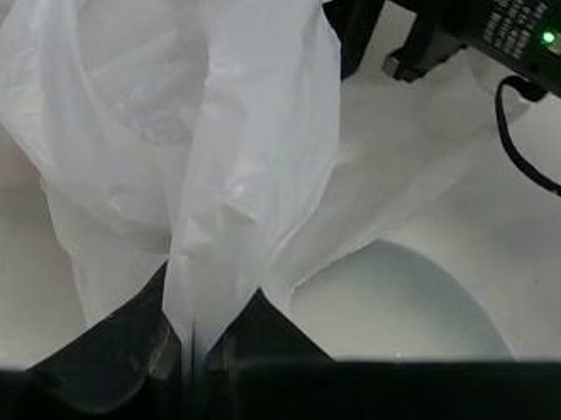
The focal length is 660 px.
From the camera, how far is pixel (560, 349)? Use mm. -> Somewhere near 384mm.
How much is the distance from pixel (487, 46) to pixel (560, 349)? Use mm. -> ~207mm
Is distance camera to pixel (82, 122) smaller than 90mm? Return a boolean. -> false
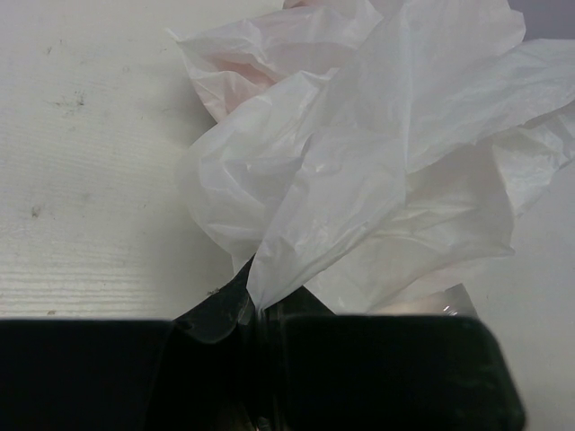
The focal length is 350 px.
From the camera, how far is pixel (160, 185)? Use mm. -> Somewhere near 259mm.
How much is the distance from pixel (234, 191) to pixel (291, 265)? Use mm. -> ~70mm
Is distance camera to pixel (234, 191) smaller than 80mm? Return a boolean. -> false
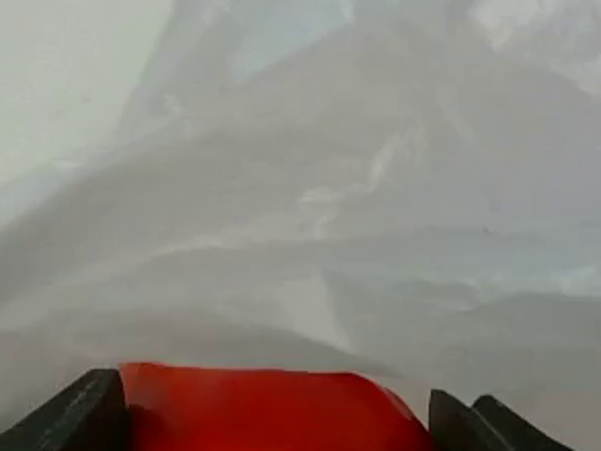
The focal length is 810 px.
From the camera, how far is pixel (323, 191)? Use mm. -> Somewhere near 295mm.
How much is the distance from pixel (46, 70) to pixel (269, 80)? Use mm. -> ~112mm
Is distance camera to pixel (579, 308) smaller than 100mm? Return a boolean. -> false
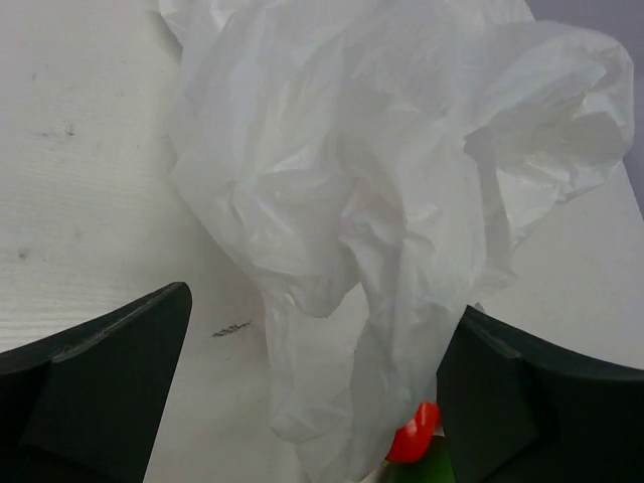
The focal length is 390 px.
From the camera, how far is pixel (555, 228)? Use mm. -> Somewhere near 520mm.
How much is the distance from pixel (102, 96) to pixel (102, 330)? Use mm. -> ~248mm
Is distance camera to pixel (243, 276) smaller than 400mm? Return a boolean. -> true
